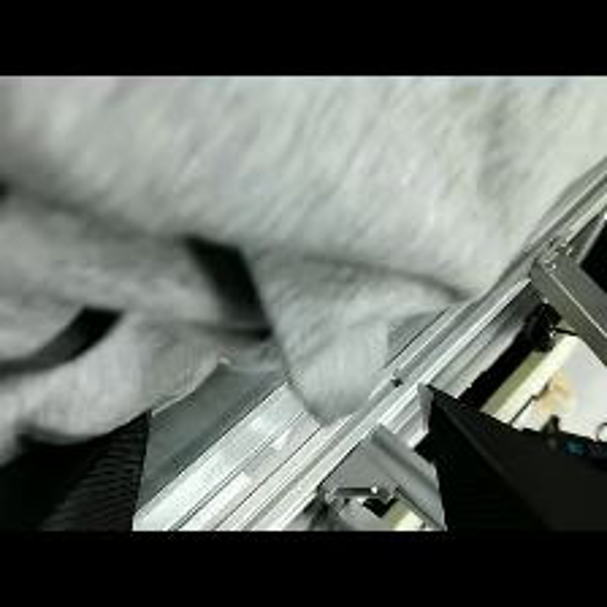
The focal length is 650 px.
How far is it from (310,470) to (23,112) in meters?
0.28

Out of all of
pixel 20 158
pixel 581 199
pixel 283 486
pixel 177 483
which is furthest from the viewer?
pixel 581 199

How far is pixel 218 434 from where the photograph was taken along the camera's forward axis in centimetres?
24.1

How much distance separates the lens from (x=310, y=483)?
0.34 metres

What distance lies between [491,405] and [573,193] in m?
0.27

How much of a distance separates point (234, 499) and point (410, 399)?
127mm

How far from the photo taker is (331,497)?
0.34 metres

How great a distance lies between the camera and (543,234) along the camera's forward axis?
1.460ft

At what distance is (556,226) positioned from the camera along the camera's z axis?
45.0 cm

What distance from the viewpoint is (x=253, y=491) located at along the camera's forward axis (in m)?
0.32

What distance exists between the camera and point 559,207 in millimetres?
452

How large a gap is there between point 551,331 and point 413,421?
0.27m

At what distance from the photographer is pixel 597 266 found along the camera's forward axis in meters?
0.57

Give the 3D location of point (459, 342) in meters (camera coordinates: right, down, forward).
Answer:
(0.108, 0.018, 0.398)

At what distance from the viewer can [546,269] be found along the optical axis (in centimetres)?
42.2

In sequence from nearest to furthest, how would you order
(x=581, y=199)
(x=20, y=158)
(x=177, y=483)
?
(x=20, y=158)
(x=177, y=483)
(x=581, y=199)

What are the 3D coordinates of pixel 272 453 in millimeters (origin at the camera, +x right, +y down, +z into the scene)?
(-5, 65, 302)

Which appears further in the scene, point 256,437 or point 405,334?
point 405,334

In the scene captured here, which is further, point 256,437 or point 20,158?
point 256,437

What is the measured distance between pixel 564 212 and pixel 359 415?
22.3cm

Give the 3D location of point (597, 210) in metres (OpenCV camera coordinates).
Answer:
(0.230, -0.076, 0.476)

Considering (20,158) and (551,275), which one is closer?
(20,158)

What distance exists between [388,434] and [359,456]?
0.067 feet
